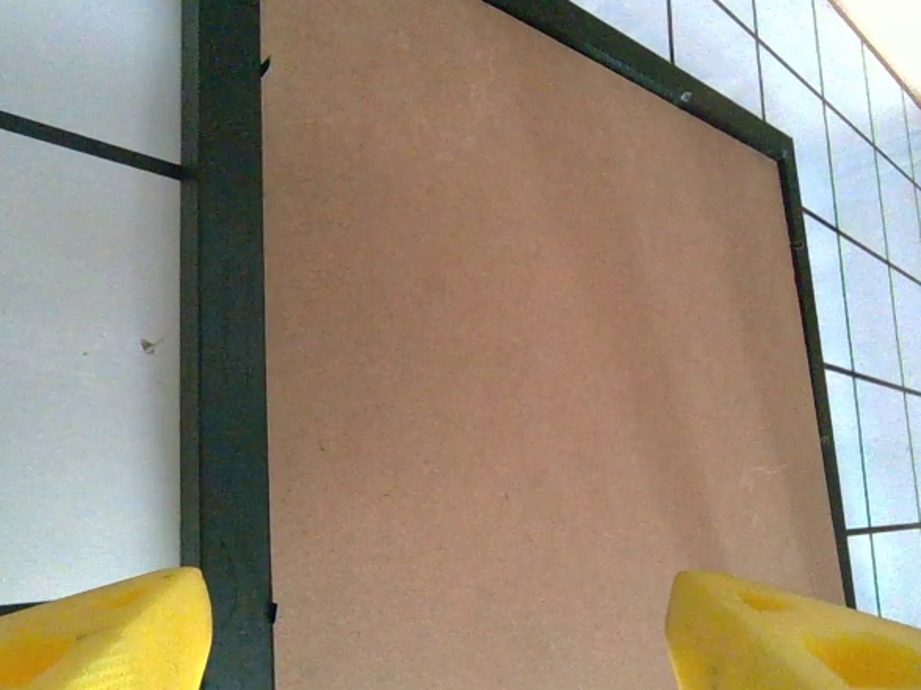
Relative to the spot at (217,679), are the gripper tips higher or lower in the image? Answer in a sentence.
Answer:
In the image, the gripper tips appear higher than the spot at (217,679).
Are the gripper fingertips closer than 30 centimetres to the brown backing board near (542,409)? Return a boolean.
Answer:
True
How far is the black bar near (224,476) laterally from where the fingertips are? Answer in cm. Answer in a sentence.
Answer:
Taken left-right from the claw, the black bar near (224,476) is located 4.8 centimetres to the left.
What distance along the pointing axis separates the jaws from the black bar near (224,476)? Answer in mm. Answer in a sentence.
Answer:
Measured along the approach axis, the fingertips are short of the black bar near (224,476) by 46 millimetres.
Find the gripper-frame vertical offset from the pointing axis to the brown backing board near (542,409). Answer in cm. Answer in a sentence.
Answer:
The up/down offset of the brown backing board near (542,409) from the tool axis, in the end effector's frame, is 3.5 centimetres down.
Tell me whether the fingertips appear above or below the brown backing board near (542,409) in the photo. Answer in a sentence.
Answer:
In the photo, the fingertips are below the brown backing board near (542,409).
